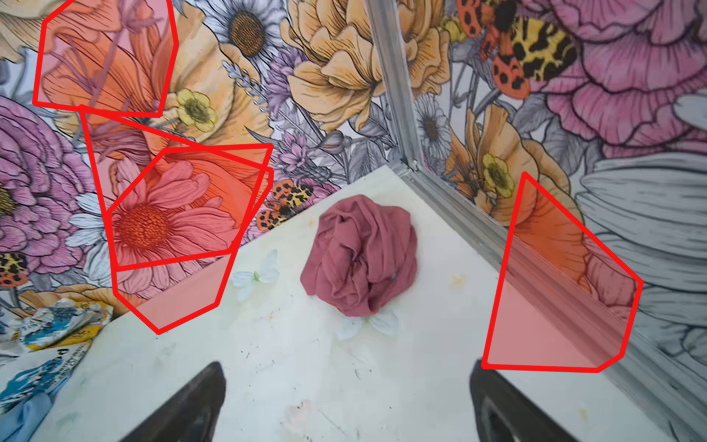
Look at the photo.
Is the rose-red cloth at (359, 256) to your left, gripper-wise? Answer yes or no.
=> no
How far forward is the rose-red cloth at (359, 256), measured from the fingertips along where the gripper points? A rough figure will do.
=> about 226 mm
